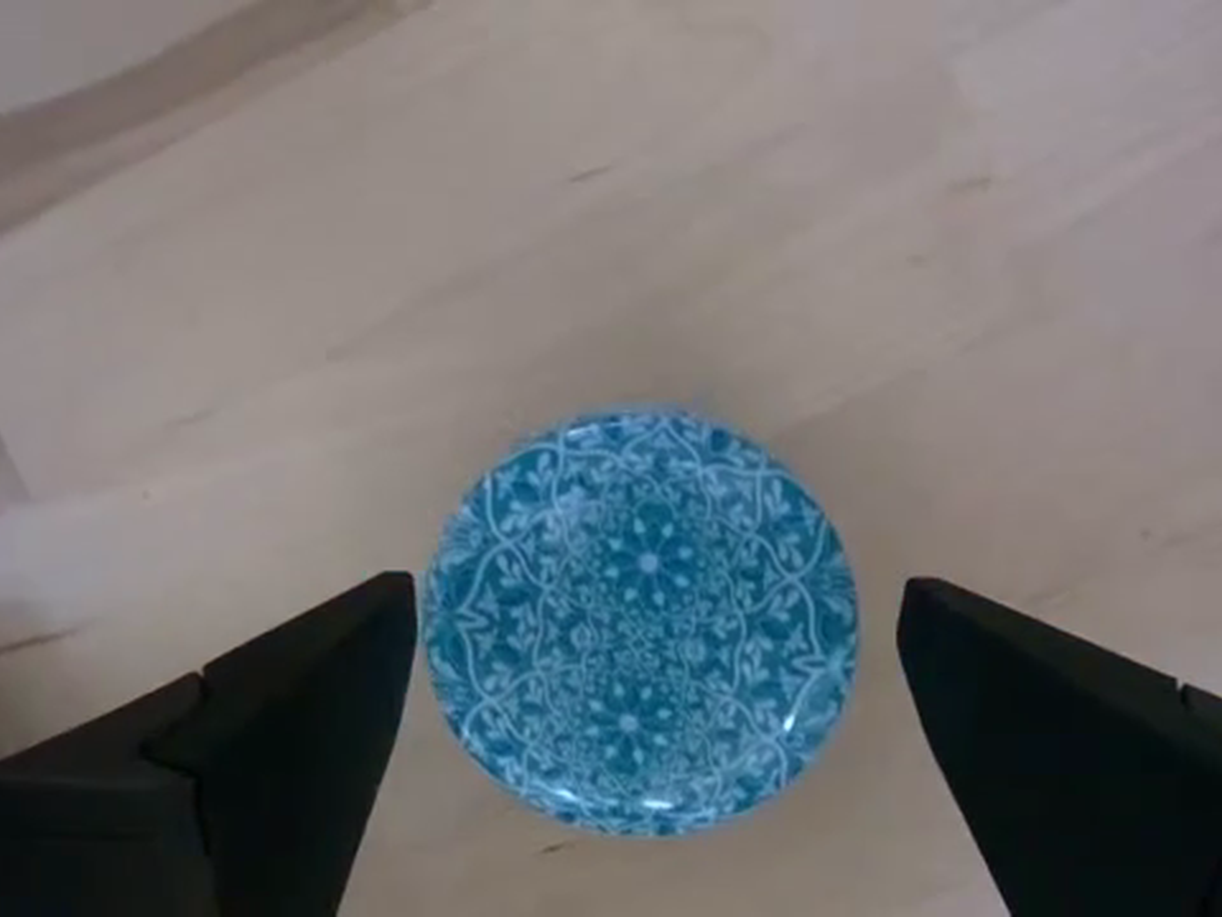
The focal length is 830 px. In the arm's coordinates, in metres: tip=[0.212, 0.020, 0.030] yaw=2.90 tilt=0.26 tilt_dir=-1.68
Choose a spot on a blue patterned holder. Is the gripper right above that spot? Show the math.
Blue patterned holder: pixel (642, 620)
Where the gripper would land: (651, 599)
Gap right in the image ≈ -0.001 m
Gap up in the image ≈ -0.002 m
Image right, in the arm's axes = (cos(yaw), sin(yaw)) = (cos(2.90), sin(2.90)) = (-0.971, 0.239)
Image up, in the arm's axes = (-sin(yaw), cos(yaw)) = (-0.239, -0.971)
Move = gap right × image right + gap up × image up = -0.001 × (-0.971, 0.239) + (-0.002) × (-0.239, -0.971) = (0.001, 0.002) m
New position = tip + move = (0.212, 0.020) + (0.001, 0.002) = (0.213, 0.022) m
Distance to move = √(0.001² + 0.002²) = 0.002 m
Lined up (within 0.02 m)? 0.002 < 0.02, so yes
